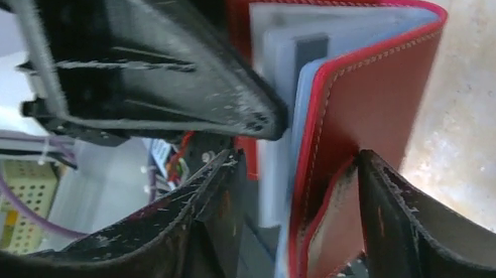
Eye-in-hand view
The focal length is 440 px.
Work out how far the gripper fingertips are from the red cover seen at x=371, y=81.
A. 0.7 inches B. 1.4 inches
B
